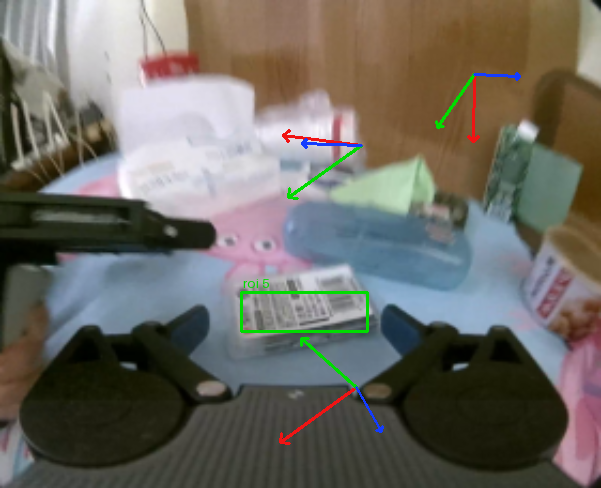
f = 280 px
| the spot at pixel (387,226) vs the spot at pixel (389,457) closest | The spot at pixel (389,457). |
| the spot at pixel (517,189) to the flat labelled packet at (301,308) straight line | 29.8 centimeters. |
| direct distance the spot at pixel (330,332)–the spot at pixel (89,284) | 16.2 centimeters. |
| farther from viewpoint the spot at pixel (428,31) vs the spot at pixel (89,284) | The spot at pixel (428,31). |
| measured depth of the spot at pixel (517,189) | 25.0 centimeters. |
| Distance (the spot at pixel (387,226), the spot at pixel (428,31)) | 30.9 centimeters. |
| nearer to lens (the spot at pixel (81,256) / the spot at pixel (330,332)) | The spot at pixel (330,332). |
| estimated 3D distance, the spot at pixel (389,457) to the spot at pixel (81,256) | 23.2 centimeters. |
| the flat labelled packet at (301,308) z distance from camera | 15.0 centimeters. |
